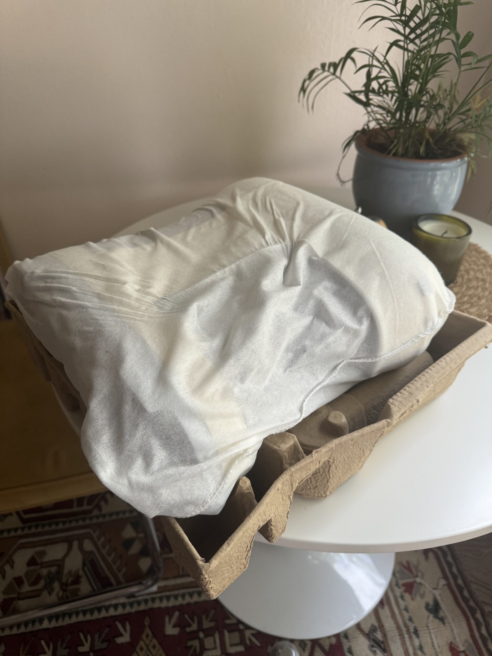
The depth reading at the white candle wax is 94.4 centimetres.
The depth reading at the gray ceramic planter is 93.6 centimetres.
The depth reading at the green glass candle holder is 88.2 centimetres.
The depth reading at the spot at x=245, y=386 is 62.8 centimetres.
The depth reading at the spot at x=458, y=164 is 93.2 centimetres.
